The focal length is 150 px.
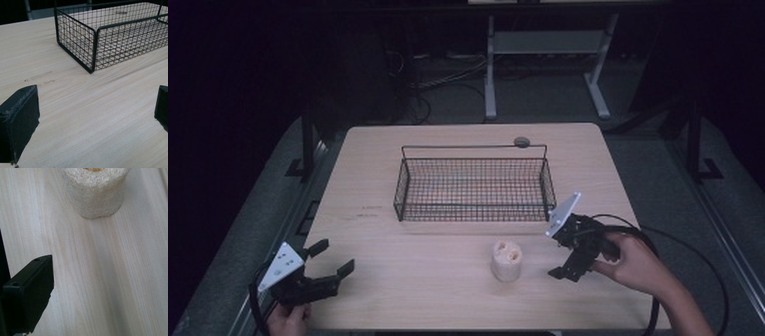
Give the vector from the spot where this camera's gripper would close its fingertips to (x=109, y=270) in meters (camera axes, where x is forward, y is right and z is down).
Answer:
(0.063, 0.012, 0.015)

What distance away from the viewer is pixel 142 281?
17.0 cm

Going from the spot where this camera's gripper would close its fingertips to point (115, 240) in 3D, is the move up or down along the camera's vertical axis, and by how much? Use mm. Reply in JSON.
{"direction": "up", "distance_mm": 20}

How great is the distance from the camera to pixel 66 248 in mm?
182

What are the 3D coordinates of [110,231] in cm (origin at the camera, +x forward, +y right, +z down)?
(17.8, 3.1, -2.4)

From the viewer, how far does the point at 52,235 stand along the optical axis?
0.185 metres

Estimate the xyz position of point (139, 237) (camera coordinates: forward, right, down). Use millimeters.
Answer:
(173, 64, -17)

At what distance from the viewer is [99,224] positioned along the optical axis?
0.180 m

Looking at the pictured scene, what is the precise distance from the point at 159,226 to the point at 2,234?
0.187m

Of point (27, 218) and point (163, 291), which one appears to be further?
point (27, 218)

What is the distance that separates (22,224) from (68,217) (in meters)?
0.056

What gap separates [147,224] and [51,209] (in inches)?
4.59

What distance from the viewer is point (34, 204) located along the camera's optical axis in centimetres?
18.9

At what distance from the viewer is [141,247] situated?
172 mm

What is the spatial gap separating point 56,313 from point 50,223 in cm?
10.5

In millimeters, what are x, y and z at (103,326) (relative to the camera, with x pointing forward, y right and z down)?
(171, 23, 85)

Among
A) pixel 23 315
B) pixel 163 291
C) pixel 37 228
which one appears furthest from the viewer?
pixel 37 228

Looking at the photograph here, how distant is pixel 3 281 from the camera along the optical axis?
28.7cm

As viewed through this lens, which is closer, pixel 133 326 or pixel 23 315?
pixel 23 315

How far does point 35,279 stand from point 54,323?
4.83 inches

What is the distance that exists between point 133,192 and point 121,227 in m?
0.045

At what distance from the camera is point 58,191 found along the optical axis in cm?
18.8

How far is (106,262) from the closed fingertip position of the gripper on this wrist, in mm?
65

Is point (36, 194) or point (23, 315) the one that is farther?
point (36, 194)

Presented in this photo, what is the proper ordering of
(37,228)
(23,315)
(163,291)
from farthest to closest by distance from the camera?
(37,228) → (163,291) → (23,315)

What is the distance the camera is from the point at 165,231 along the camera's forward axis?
170 millimetres

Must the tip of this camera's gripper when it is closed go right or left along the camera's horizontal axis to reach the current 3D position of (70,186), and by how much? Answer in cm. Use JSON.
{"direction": "left", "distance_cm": 2.8}
